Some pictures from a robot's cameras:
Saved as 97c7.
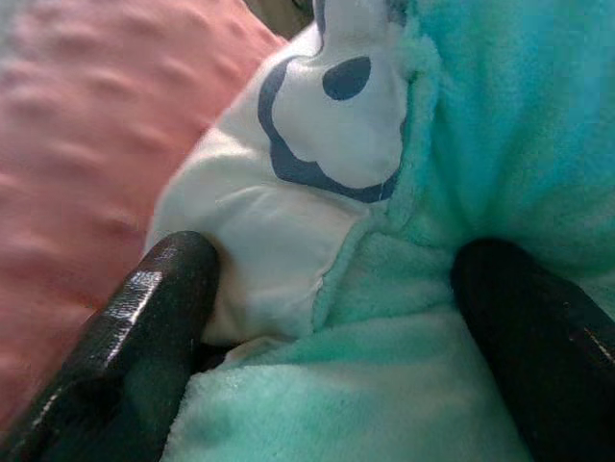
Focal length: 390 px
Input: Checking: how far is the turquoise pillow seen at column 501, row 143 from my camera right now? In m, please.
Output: It's about 0.079 metres away.
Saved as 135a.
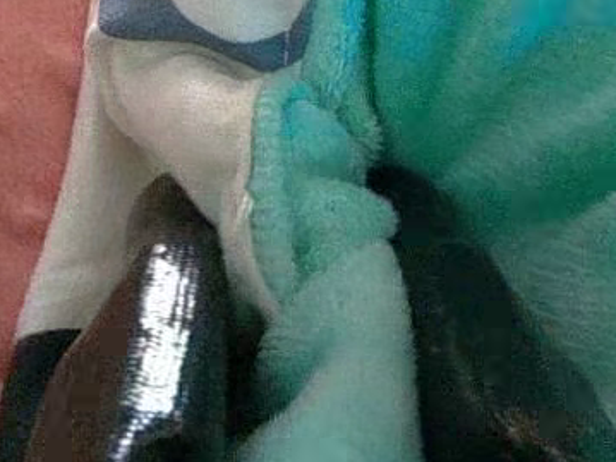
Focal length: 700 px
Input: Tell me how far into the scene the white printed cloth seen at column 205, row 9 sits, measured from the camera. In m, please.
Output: It's about 0.087 metres away.
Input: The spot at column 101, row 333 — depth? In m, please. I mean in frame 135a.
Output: Approximately 0.063 metres.
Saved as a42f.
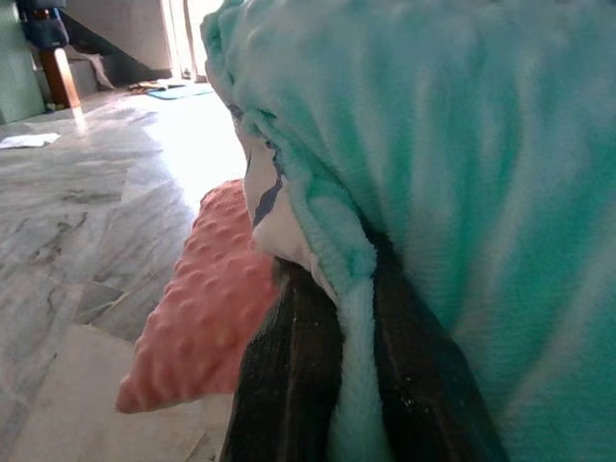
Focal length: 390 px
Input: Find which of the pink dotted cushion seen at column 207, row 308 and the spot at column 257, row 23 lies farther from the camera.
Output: The pink dotted cushion seen at column 207, row 308 lies farther out.
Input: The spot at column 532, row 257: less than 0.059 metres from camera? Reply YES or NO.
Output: NO
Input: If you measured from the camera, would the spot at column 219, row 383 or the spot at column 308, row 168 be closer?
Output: The spot at column 308, row 168 is nearer.
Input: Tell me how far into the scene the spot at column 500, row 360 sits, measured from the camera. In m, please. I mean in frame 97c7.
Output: It's roughly 0.081 metres from the lens.
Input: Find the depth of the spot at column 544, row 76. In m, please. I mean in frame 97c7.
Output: 0.072 metres or so.
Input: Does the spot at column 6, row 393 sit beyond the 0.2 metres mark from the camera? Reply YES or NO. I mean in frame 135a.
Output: NO
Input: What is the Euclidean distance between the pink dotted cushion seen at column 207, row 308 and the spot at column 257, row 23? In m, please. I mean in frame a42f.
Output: Close to 0.157 metres.
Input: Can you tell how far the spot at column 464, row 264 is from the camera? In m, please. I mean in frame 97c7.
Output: That's 0.090 metres.
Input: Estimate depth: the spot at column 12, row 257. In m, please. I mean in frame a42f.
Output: Looks like 0.907 metres.
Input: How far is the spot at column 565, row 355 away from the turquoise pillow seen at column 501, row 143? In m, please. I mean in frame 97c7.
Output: Close to 0.041 metres.
